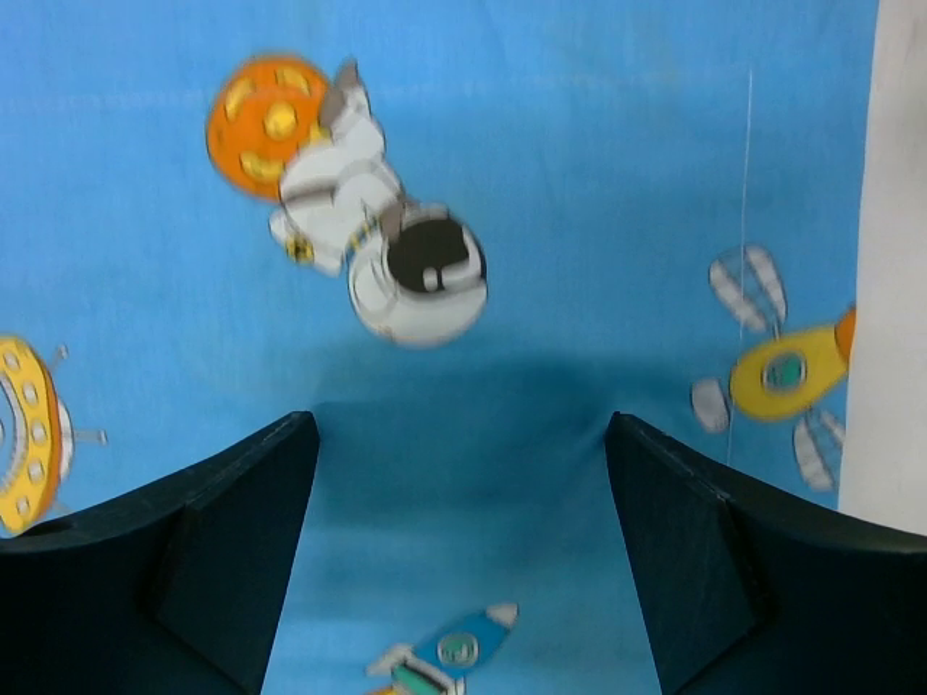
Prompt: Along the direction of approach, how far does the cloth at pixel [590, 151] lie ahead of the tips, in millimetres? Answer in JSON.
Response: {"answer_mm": 47}

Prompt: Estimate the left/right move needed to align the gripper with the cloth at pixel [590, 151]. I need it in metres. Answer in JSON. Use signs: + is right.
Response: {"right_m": 0.032}

